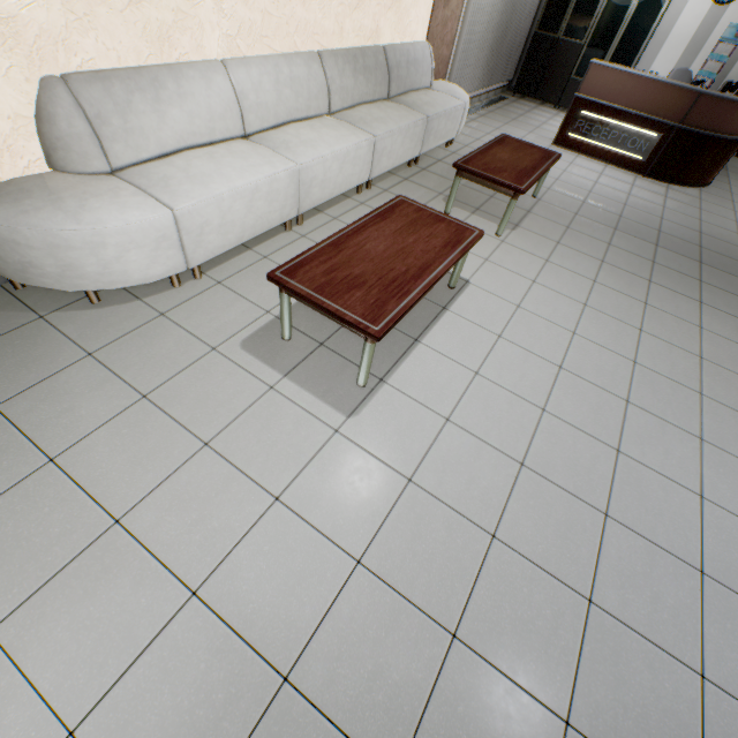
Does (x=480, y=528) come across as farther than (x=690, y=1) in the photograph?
No

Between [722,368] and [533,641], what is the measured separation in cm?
294

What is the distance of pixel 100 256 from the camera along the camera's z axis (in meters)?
2.23

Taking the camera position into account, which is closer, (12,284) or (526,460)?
(526,460)

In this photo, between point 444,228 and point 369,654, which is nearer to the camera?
point 369,654

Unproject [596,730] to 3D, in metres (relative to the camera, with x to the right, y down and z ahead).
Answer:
(0.90, 1.42, 1.45)

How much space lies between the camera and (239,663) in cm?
143

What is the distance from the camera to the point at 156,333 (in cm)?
244

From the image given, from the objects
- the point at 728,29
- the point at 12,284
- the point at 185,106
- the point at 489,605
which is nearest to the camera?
the point at 489,605

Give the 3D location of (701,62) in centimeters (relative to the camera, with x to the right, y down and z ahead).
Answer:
(658, -605, 729)

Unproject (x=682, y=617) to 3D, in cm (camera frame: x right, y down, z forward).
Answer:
(150, 119, 177)

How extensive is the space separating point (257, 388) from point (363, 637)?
1409 mm

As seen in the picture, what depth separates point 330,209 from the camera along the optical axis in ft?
12.8

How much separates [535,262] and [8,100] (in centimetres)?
417

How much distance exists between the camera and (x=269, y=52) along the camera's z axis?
3346 millimetres

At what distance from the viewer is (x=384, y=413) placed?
90.1 inches

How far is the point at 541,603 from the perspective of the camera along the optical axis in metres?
1.72

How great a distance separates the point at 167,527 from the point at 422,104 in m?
5.40

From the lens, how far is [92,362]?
222cm

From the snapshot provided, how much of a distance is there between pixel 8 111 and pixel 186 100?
41.5 inches

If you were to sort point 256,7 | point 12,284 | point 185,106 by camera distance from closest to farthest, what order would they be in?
point 12,284 < point 185,106 < point 256,7

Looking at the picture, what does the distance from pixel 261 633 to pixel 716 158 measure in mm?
8604

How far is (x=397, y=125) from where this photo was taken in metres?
4.12
